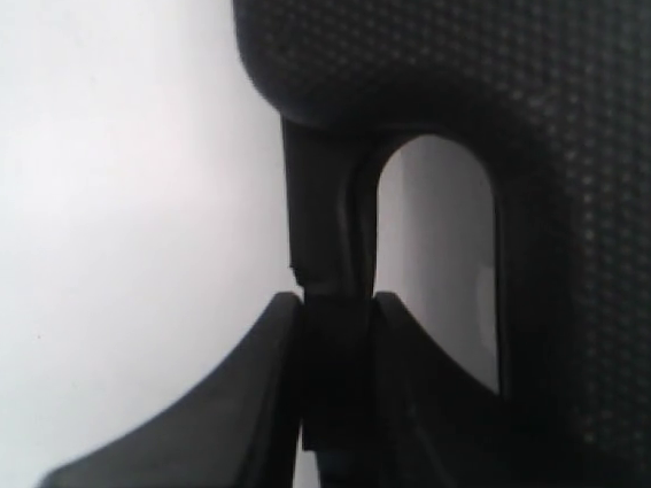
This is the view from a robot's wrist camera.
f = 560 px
(1) Distance from camera to the point at (132, 400): does it exceed 40 centimeters?
a) Yes
b) No
Solution: b) No
(2) Guess how far the point at (501, 8) is from the lens.
a) 6 centimeters
b) 10 centimeters
c) 15 centimeters
d) 4 centimeters
Solution: a) 6 centimeters
(3) Find the depth of the point at (534, 427).
a) 7 centimeters
b) 15 centimeters
Solution: a) 7 centimeters
